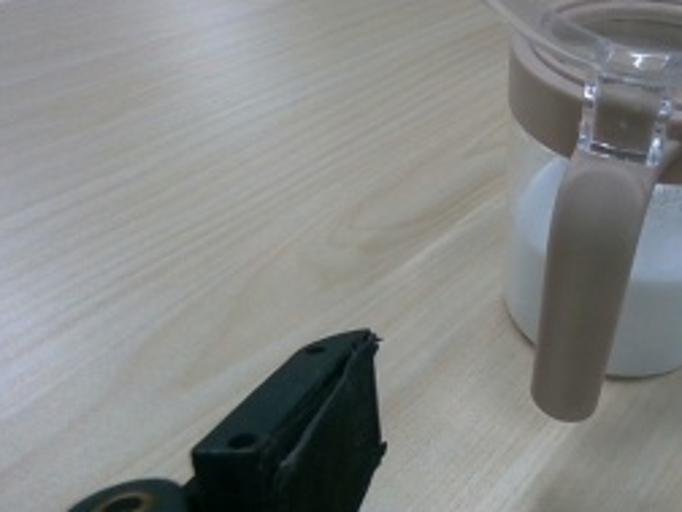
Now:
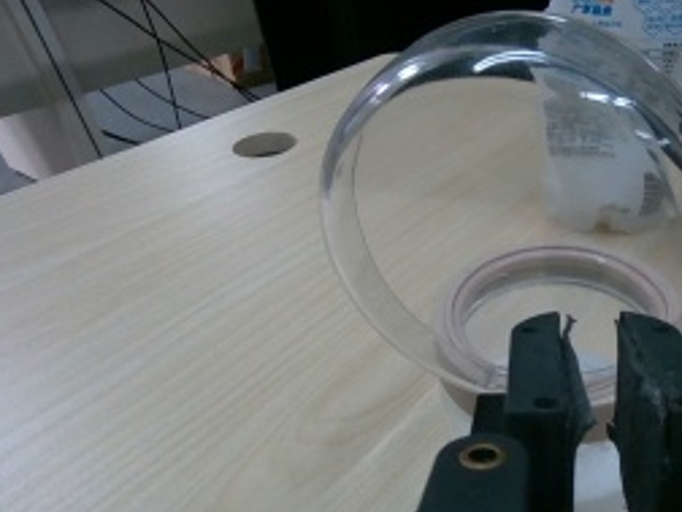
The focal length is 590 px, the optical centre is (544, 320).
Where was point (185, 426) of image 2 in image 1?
[206, 221]
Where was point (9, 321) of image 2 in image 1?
[12, 112]
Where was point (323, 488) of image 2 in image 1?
[359, 288]
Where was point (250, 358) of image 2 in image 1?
[278, 165]
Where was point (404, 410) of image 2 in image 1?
[448, 224]
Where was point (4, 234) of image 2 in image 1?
[5, 33]
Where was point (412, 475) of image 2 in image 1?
[458, 283]
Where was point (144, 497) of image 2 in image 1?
[161, 282]
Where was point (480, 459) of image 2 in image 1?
on the gripper
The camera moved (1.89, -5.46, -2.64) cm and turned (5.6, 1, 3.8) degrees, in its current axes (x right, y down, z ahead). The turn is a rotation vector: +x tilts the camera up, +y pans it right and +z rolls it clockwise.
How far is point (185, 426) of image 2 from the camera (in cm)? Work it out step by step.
Same point in image 1: (206, 221)
Lens distortion: small
With the camera's turn undone = (206, 221) rotated by (-5.6, -1, -3.8) degrees = (192, 302)
Parallax in y = 302 - 426 = -124 px
Pixels from centre = 302 - 320 = -18 px
Depth = (focal length · move down - pixels from centre · move ahead) / parallax = (590 · (-5.46) - (-18) · (-2.64)) / (-124) = (-3221.4 - 47.52) / (-124) = -3268.92 / (-124) = 26.4 cm
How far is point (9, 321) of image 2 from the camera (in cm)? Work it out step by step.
Same point in image 1: (12, 112)
Lens distortion: small
With the camera's turn undone = (12, 112) rotated by (-5.6, -1, -3.8) degrees = (-3, 207)
Parallax in y = 207 - 321 = -114 px
Pixels from centre = 207 - 320 = -113 px
Depth = (focal length · move down - pixels from centre · move ahead) / parallax = (590 · (-5.46) - (-113) · (-2.64)) / (-114) = (-3221.4 - 298.32) / (-114) = -3519.72 / (-114) = 30.9 cm
